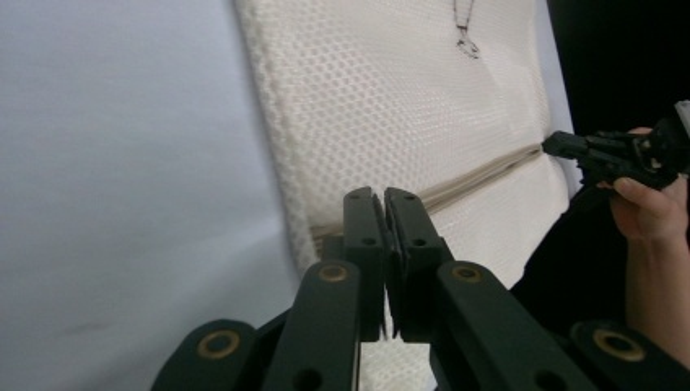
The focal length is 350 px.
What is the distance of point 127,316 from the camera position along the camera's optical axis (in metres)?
0.093

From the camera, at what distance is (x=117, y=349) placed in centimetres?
9.0

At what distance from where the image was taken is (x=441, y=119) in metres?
0.223

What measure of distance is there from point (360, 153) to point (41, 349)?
12.6 centimetres

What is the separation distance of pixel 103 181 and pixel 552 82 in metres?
0.541

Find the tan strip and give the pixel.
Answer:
(480, 173)

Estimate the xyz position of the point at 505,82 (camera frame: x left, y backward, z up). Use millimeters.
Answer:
(-147, -324, 105)

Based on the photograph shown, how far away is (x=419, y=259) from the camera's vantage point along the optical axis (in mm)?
75

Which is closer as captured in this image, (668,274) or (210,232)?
(210,232)

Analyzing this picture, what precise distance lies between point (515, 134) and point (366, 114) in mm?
213

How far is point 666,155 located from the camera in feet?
1.171

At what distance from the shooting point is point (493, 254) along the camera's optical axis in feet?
0.844

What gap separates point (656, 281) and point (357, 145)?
0.461 m

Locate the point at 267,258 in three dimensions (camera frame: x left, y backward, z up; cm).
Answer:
(2.8, -12.7, -2.2)

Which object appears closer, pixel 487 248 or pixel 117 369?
pixel 117 369

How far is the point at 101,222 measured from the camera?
9.2 centimetres

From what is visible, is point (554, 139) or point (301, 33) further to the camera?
point (554, 139)

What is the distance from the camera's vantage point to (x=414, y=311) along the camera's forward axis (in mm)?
77
